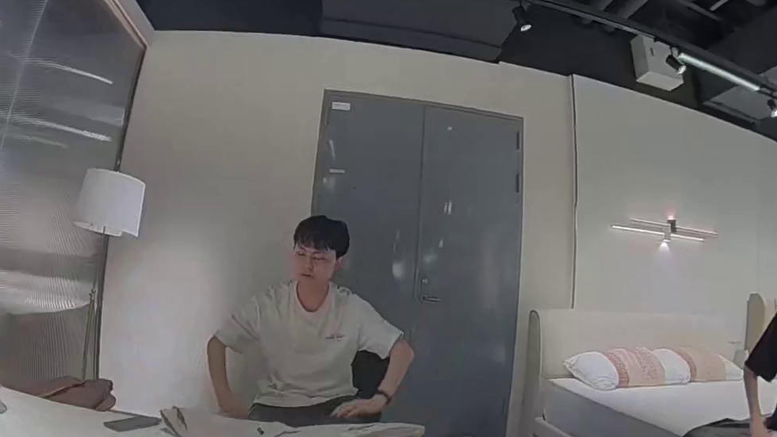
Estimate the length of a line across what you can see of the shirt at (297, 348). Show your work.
Actual size ≈ 55.2 cm
Edge pixels: (254, 399), (348, 290)
Size in the image = sqrt((348 - 254)^2 + (399 - 290)^2) = 144 px
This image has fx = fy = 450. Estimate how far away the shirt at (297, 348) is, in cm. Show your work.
Distance = focal length * actual size / size in the image = 450 * 55.2 / 144 = 172.5 cm
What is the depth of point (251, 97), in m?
2.925
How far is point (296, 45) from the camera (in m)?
2.997
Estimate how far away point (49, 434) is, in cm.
91.0
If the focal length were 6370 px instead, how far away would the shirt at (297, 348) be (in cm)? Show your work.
Distance = focal length * actual size / size in the image = 6370 * 55.2 / 144 = 2441.8 cm
